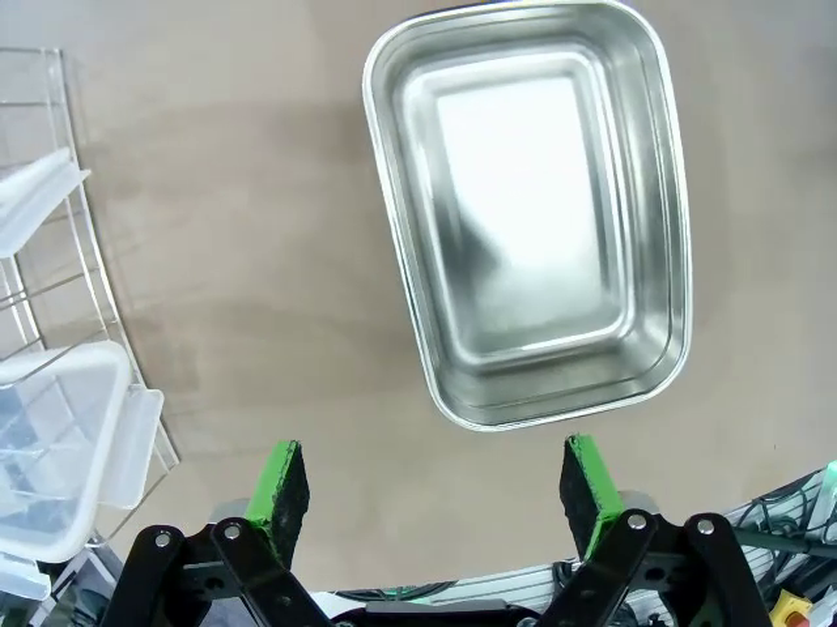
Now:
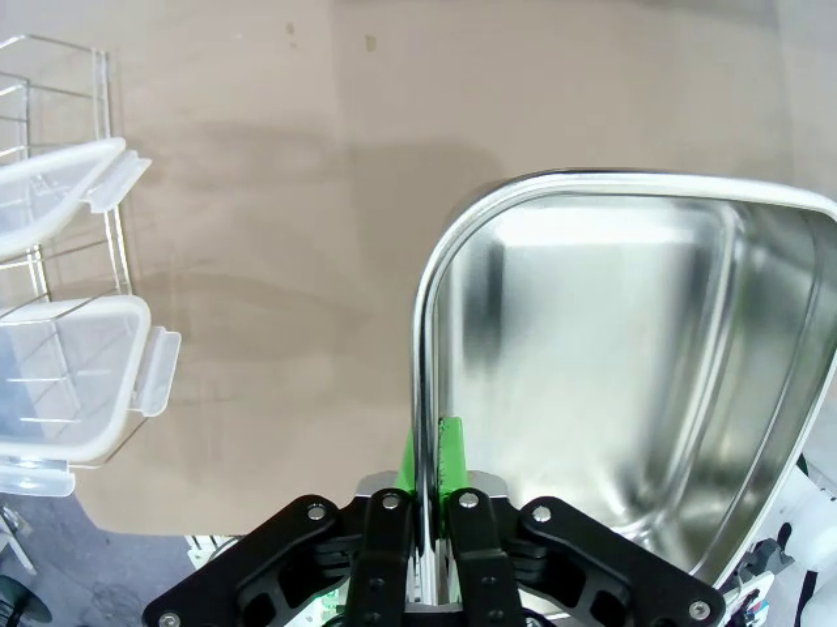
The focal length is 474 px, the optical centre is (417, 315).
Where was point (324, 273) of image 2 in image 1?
[353, 290]
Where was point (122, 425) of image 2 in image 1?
[91, 519]
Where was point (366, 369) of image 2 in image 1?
[422, 408]
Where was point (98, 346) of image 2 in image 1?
[76, 409]
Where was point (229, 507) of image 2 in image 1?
hidden
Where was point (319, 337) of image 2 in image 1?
[356, 373]
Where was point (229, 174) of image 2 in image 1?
[213, 171]
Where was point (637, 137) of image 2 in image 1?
[752, 73]
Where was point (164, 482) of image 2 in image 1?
hidden
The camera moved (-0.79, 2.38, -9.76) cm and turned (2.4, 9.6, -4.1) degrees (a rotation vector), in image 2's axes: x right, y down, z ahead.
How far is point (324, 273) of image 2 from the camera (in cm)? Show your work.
Match in image 1: (353, 290)
Lens distortion: small
Without the rotation = (353, 290) rotated by (-2.4, -9.6, 4.1) degrees = (271, 302)
Parallax in x = 271 - 324 = -53 px
Pixels from centre = 271 - 417 = -146 px
Depth = (focal length · move right - pixels from centre · move ahead) / parallax = (474 · (-0.79) - (-146) · (-9.76)) / (-53) = (-374.46 - 1424.96) / (-53) = -1799.42 / (-53) = 34.0 cm
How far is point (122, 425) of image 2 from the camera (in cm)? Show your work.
Match in image 1: (91, 519)
Lens distortion: too large to triangulate
Depth by eye ≈ 22.7 cm
